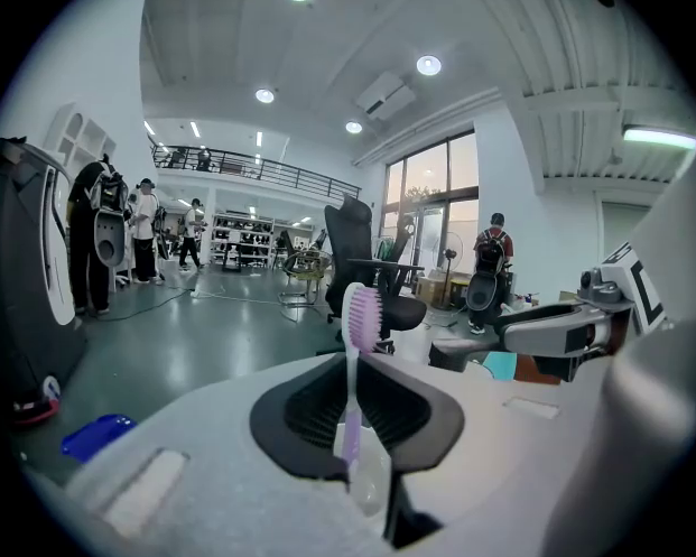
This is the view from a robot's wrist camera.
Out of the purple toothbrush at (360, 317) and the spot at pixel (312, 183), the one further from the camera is the spot at pixel (312, 183).
